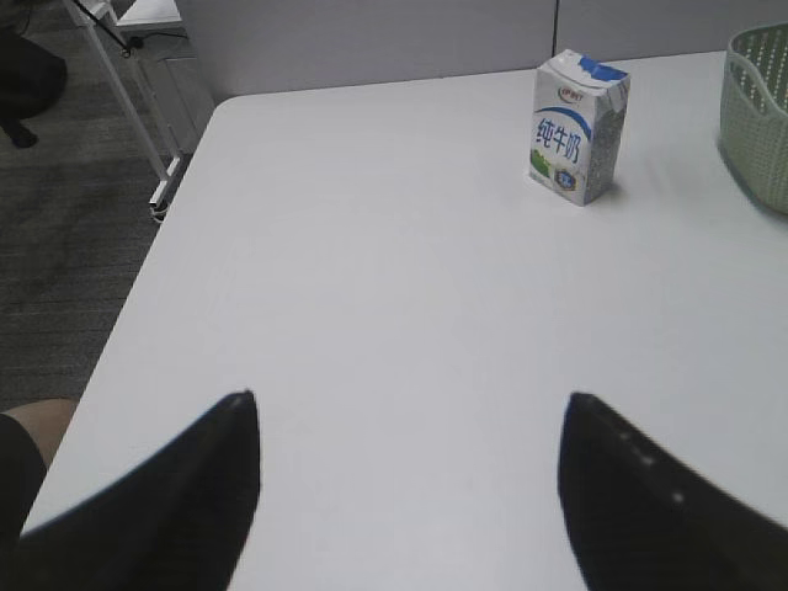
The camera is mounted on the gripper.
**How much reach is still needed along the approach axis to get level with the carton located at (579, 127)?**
353 millimetres

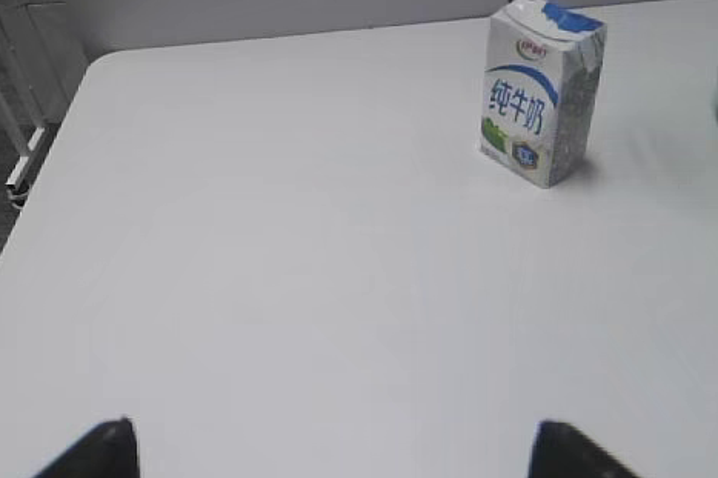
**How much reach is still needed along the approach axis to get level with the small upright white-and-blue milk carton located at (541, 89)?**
353 millimetres

